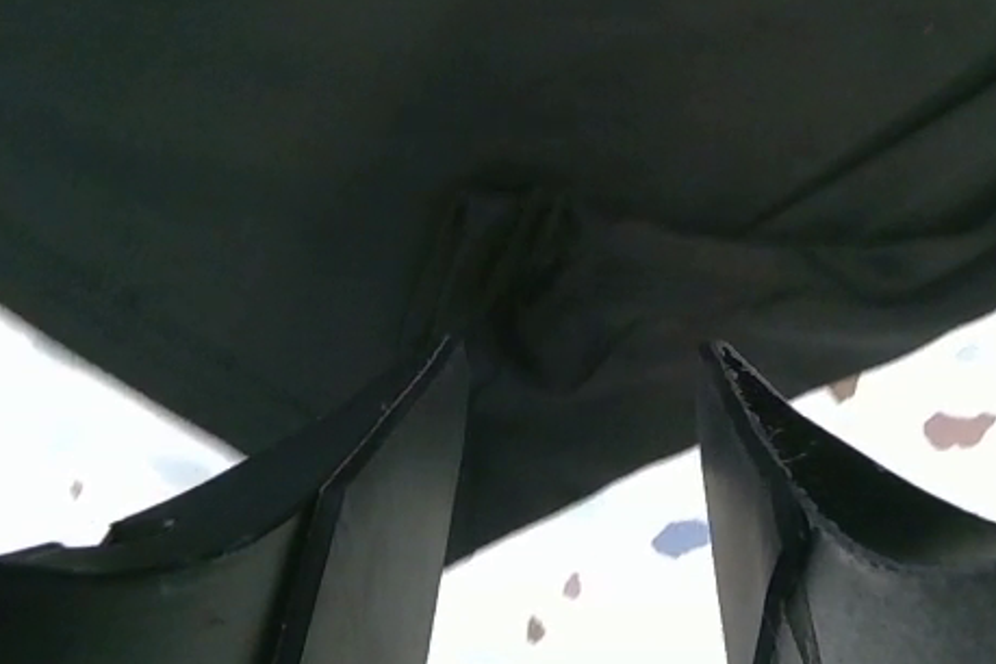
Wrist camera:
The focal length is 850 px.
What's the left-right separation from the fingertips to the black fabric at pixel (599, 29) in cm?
I'd say 0.3 cm to the right.

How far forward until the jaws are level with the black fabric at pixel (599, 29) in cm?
6.6 cm forward.

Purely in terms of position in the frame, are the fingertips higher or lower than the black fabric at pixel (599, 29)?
The fingertips are lower in the frame.

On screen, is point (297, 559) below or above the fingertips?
In the picture, point (297, 559) is below the fingertips.

